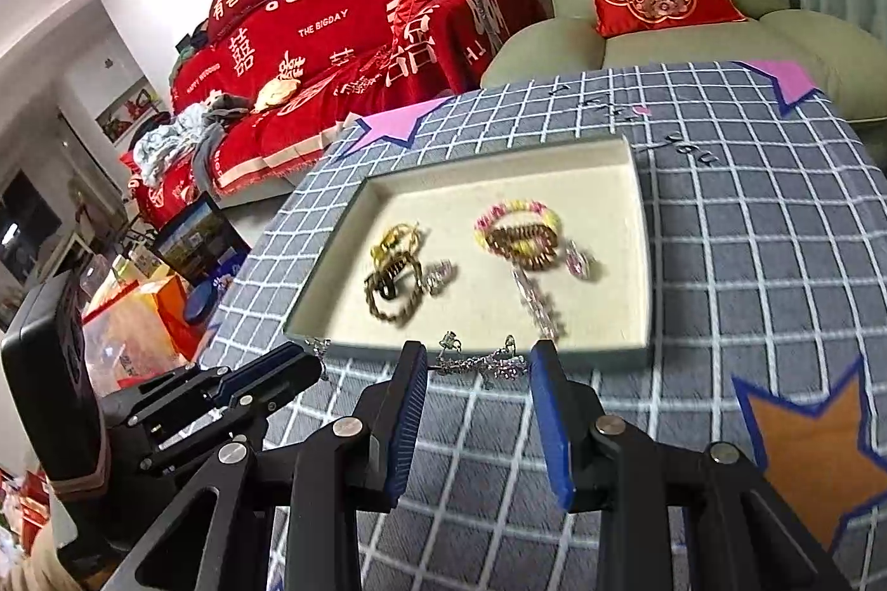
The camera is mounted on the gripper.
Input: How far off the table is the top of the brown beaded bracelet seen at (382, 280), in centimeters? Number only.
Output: 2.1
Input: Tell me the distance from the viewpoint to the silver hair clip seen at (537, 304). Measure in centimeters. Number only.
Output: 27.1
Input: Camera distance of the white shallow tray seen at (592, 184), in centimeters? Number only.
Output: 33.8
